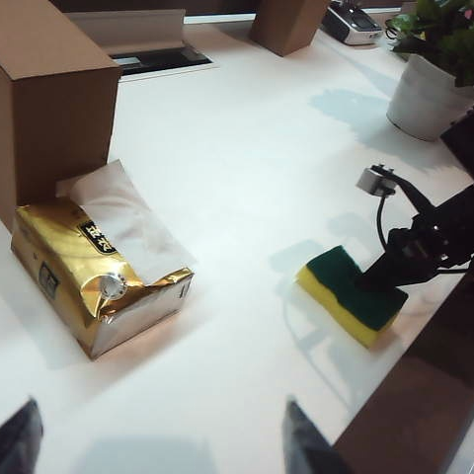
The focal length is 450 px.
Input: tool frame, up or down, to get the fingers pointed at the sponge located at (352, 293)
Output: For pointing at the sponge located at (352, 293), the required vertical shift in the tool frame is down.
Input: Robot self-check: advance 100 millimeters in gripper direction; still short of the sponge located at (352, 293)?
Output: yes
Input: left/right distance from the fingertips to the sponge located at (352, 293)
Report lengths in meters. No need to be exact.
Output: Seen from the wrist camera, the sponge located at (352, 293) is offset from the fingertips by 0.16 meters to the right.
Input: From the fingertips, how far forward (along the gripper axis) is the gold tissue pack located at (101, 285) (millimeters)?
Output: Counting only the direction the gripper points, the gold tissue pack located at (101, 285) is ahead of the jaw tips by 224 millimeters.
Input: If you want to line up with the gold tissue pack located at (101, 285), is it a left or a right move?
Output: With respect to the fingers, the gold tissue pack located at (101, 285) is located on the left.
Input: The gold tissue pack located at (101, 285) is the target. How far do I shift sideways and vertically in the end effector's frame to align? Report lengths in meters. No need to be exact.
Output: In gripper coordinates, pointing the fingers straight at the gold tissue pack located at (101, 285) calls for a shift of 0.07 meters to the left and 0.12 meters down.
